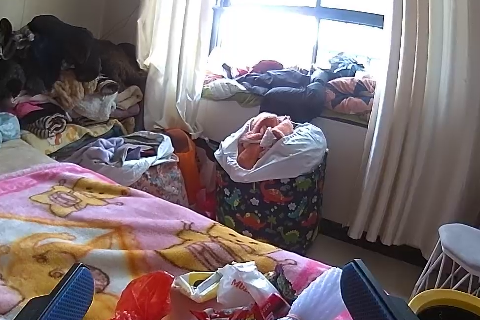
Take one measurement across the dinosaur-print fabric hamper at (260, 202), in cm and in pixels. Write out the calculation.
Physical size ≈ 50.3 cm
Opposite edges: (217, 202), (322, 202)
Size in pixels = 322 - 217 = 105 px
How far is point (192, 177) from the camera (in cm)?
179.8
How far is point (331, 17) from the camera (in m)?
1.923
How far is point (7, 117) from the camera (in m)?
1.200
